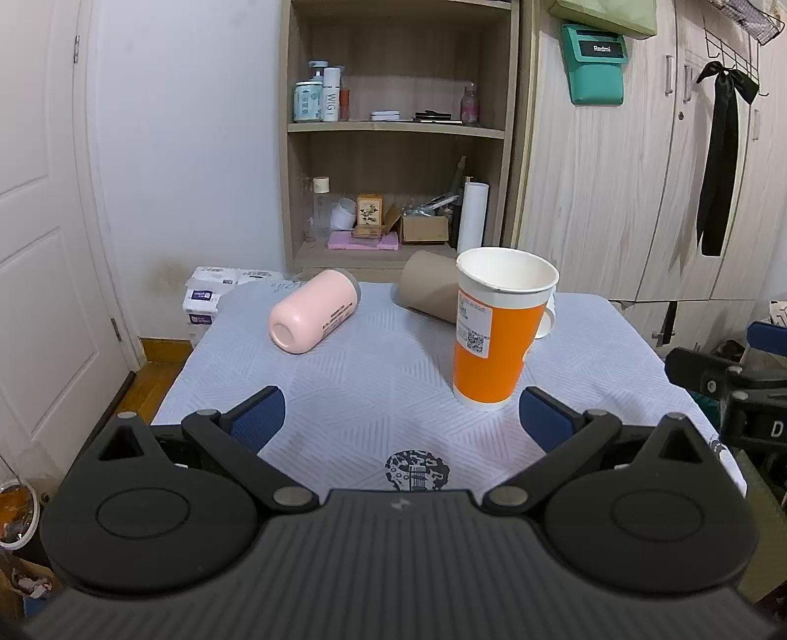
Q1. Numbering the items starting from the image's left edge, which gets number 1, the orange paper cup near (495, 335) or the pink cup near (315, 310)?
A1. the pink cup

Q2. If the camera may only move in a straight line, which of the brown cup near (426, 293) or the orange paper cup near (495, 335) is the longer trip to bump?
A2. the brown cup

